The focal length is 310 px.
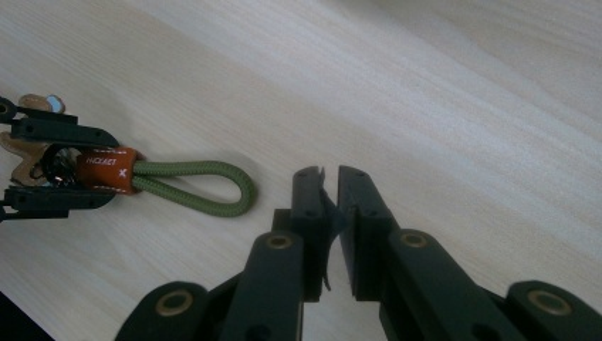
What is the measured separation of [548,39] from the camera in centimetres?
12.7

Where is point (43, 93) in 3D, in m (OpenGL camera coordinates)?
(-0.156, 0.047, -0.185)

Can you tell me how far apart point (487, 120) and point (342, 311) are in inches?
4.19

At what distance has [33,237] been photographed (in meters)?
0.18

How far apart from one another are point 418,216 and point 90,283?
18.1 centimetres

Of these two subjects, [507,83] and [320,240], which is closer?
[320,240]

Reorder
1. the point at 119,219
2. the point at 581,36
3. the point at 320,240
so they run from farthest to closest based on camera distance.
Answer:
the point at 119,219, the point at 581,36, the point at 320,240

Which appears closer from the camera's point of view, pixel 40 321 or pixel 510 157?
pixel 510 157

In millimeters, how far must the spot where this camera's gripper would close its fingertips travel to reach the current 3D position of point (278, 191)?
43

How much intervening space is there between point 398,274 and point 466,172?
88 millimetres

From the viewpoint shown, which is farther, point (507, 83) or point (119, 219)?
point (119, 219)

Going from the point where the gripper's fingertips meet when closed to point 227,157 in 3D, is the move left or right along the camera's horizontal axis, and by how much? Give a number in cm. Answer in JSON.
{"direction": "left", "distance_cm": 4.6}

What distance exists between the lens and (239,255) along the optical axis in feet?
0.51

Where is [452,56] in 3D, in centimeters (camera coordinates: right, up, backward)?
(6.7, 5.0, -13.5)

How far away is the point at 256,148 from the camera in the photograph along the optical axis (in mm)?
154

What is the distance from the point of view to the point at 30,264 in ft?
0.60

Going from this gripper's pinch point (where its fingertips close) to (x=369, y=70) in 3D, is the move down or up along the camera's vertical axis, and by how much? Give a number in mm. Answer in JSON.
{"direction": "up", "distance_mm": 53}

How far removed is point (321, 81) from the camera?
14.8cm

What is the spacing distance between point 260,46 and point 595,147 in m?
0.15

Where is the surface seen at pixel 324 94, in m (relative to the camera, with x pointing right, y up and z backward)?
(0.011, 0.036, -0.147)

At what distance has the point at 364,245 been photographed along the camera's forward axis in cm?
7.6

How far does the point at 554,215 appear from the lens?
124mm

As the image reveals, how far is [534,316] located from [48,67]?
0.25 m

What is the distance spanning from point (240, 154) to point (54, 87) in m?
0.13

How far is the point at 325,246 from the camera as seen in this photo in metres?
0.08

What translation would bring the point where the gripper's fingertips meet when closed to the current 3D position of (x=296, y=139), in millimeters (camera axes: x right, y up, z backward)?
(-11, 21, -37)

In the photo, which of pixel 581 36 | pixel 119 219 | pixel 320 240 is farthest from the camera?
pixel 119 219
